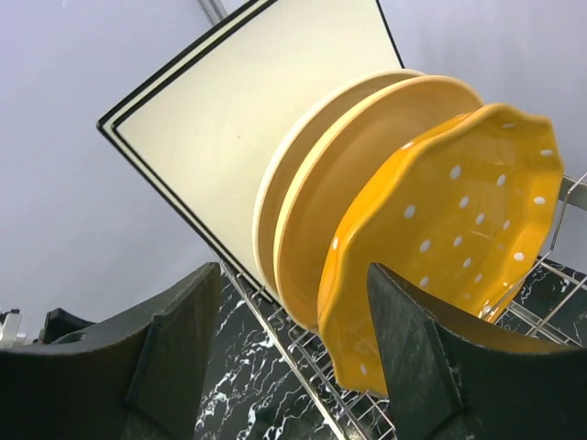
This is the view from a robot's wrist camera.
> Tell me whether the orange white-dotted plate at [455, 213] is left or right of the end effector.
right
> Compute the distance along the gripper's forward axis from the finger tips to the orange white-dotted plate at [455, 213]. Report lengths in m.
0.057 m
